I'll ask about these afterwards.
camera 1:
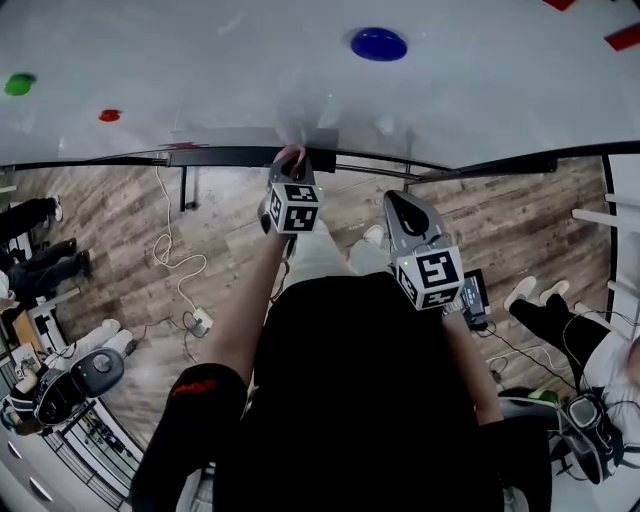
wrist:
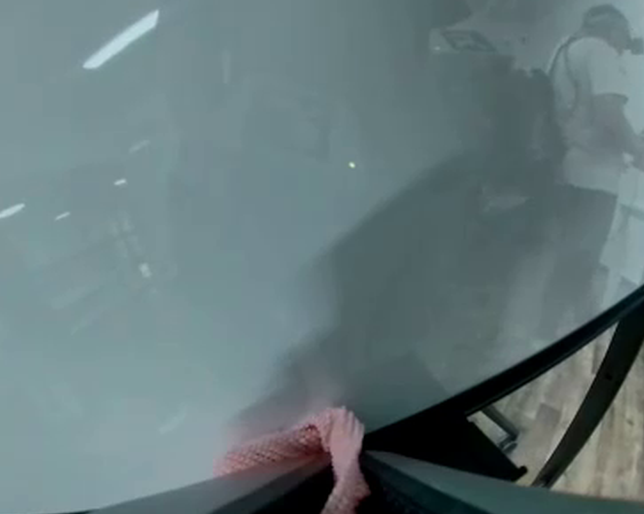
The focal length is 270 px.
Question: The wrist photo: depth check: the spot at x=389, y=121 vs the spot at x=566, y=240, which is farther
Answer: The spot at x=566, y=240.

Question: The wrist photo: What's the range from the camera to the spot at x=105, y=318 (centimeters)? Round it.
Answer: 7 cm.

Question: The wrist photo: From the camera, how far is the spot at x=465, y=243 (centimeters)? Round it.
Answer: 9 cm.

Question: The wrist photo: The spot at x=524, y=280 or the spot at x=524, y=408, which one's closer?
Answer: The spot at x=524, y=280.

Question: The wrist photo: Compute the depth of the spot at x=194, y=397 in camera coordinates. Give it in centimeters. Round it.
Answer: 8 cm.

